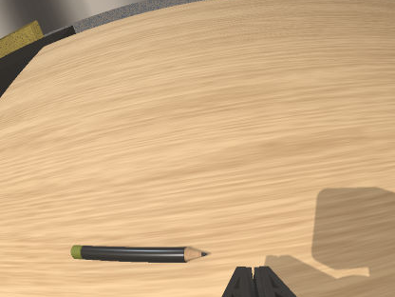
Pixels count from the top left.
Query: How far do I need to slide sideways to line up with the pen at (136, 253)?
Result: For the fingers to line up with the pen at (136, 253), the hand should shift 6.6 cm to the left.
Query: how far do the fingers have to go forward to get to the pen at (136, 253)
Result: In the gripper's forward direction, the gap from the tips to the pen at (136, 253) measures 4.6 cm.
